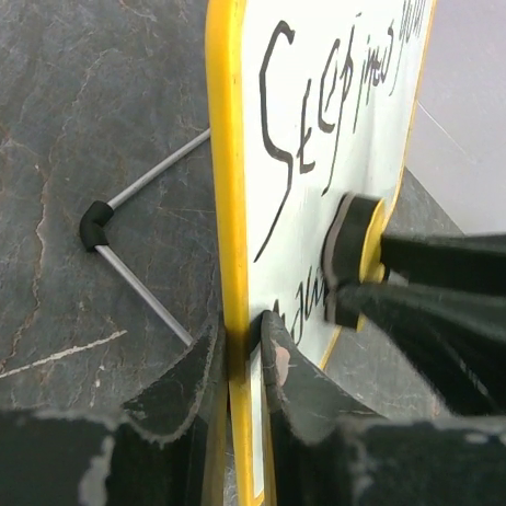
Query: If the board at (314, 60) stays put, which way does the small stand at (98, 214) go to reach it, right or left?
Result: Right
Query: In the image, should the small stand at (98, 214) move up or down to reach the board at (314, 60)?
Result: Up
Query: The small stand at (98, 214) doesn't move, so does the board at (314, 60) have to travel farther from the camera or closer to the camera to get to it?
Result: Farther
